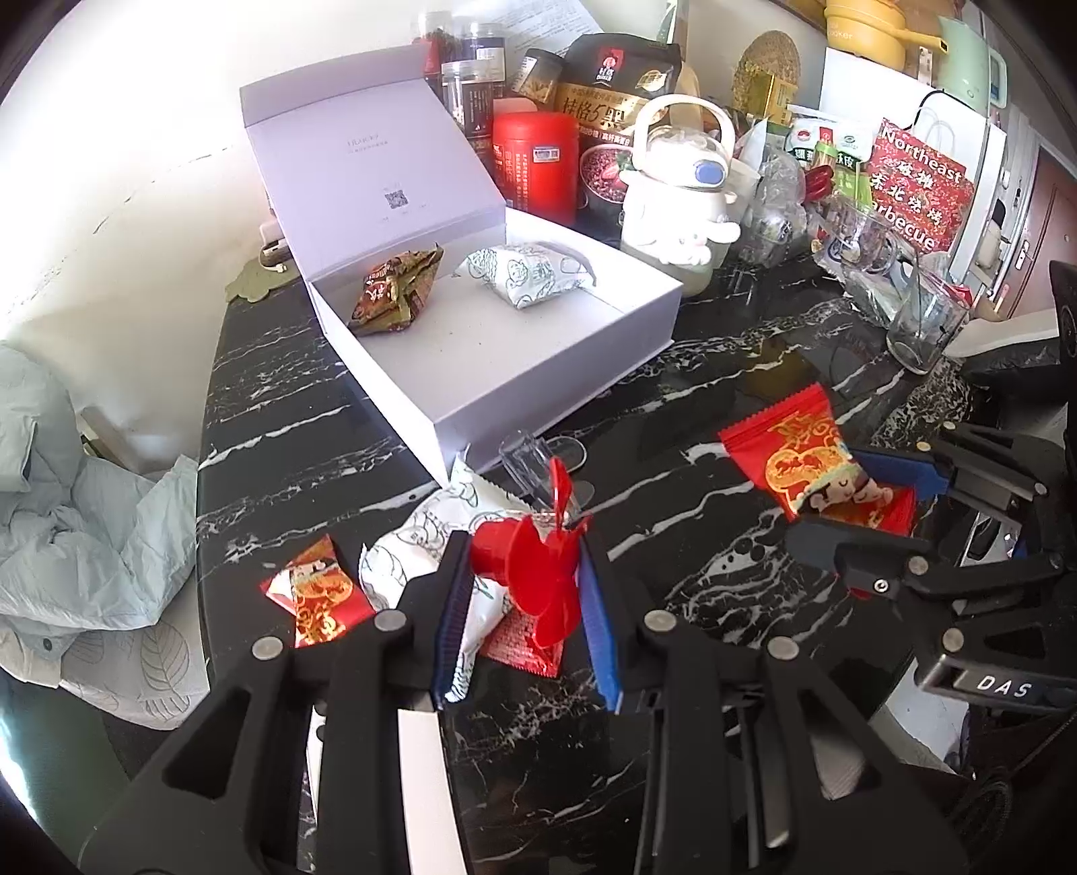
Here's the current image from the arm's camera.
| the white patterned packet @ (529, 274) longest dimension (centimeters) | 9.1 |
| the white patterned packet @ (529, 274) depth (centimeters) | 32.0 |
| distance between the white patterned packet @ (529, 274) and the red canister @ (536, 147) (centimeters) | 19.0 |
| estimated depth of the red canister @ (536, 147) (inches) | 14.7 |
